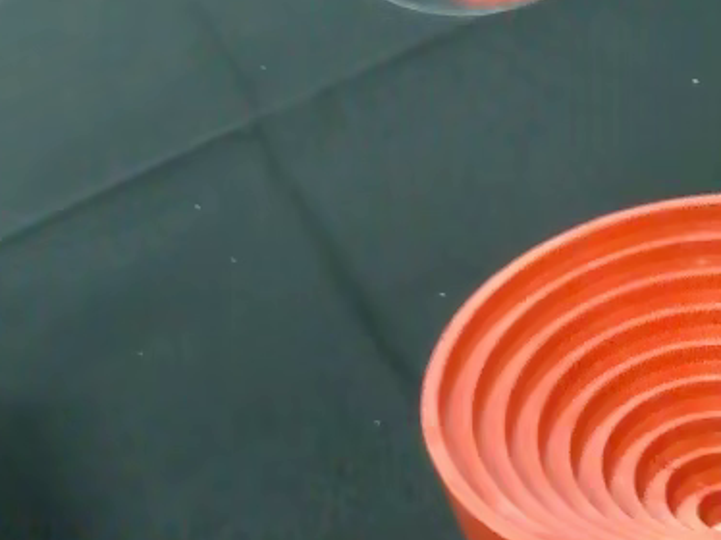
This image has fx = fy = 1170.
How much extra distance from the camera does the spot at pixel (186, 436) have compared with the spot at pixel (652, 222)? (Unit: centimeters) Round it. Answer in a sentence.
The distance from the camera to the spot at pixel (186, 436) minus the distance to the spot at pixel (652, 222) comes out to 7 centimeters.
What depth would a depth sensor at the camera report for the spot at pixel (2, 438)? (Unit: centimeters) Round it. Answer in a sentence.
The z-distance from the camera to the spot at pixel (2, 438) is 34 centimeters.
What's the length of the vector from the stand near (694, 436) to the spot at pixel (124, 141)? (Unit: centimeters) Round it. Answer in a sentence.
Between the stand near (694, 436) and the spot at pixel (124, 141), the distance is 32 centimeters.
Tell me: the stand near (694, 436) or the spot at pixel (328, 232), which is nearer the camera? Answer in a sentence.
Of the stand near (694, 436) and the spot at pixel (328, 232), the shallower in depth is the stand near (694, 436).
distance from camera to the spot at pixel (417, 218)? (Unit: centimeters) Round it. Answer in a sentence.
The spot at pixel (417, 218) lies at roughly 37 centimeters from the camera.
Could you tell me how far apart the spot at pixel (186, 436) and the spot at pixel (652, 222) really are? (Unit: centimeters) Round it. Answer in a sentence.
A string stretched from the spot at pixel (186, 436) to the spot at pixel (652, 222) would measure 14 centimeters.
